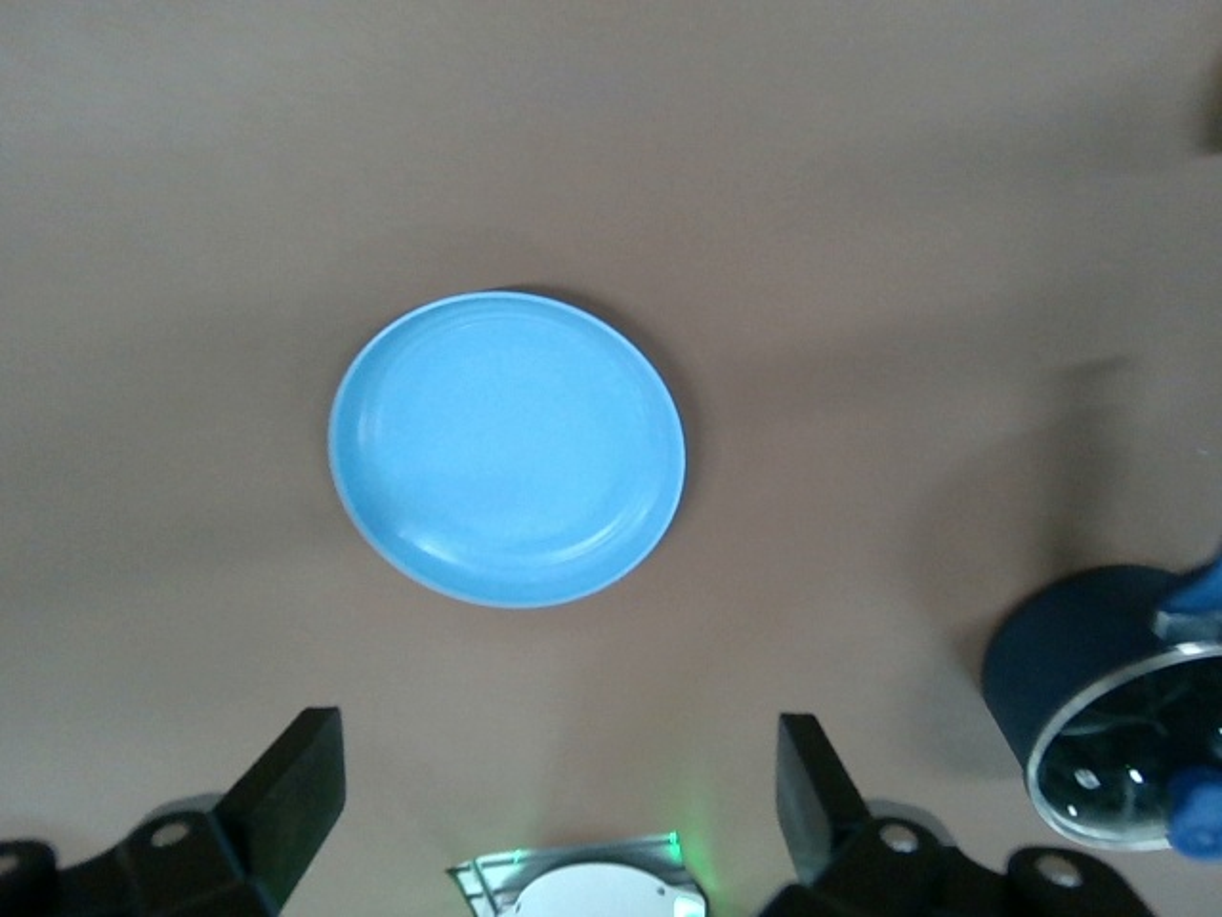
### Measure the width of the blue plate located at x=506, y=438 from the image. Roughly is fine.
Approx. 20 centimetres.

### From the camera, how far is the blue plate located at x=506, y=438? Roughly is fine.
Approx. 42 centimetres.

